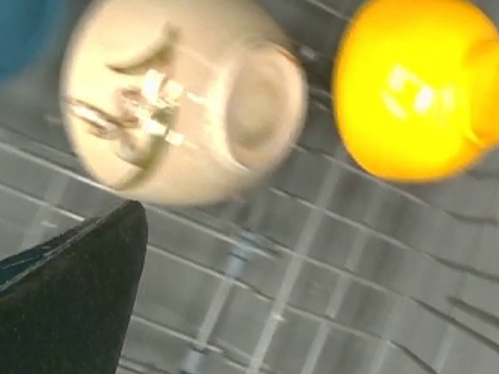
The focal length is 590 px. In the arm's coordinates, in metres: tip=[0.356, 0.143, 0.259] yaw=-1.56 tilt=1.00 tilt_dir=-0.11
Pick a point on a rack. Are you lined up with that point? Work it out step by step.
Rack: pixel (353, 370)
Going straight down, the gripper lands at: (254, 206)
Error right in the picture ≈ 0.068 m
Error up in the picture ≈ -0.107 m
Picture right, in the arm's axes = (cos(yaw), sin(yaw)) = (cos(-1.56), sin(-1.56)) = (0.011, -1.000)
Picture up, in the arm's axes = (-sin(yaw), cos(yaw)) = (1.000, 0.011)
Move = error right · picture right + error up · picture up = 0.068 · (0.011, -1.000) + (-0.107) · (1.000, 0.011) = (-0.106, -0.069) m
New position = tip + move = (0.356, 0.143) + (-0.106, -0.069) = (0.250, 0.074) m
Length of the move = √((-0.106)² + (-0.069)²) = 0.126 m
Lined up (within 0.02 m)? 0.126 ≥ 0.02, so no
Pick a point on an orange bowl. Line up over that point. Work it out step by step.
Orange bowl: pixel (425, 80)
Going straight down, the gripper lands at: (254, 206)
Error right in the picture ≈ 0.072 m
Error up in the picture ≈ 0.061 m
Picture right, in the arm's axes = (cos(yaw), sin(yaw)) = (cos(-1.56), sin(-1.56)) = (0.011, -1.000)
Picture up, in the arm's axes = (-sin(yaw), cos(yaw)) = (1.000, 0.011)
Move = error right · picture right + error up · picture up = 0.072 · (0.011, -1.000) + 0.061 · (1.000, 0.011) = (0.062, -0.071) m
New position = tip + move = (0.356, 0.143) + (0.062, -0.071) = (0.418, 0.072) m
Length of the move = √(0.062² + (-0.071)²) = 0.094 m
Lined up before the move (within 0.02 m)? 0.094 ≥ 0.02, so no
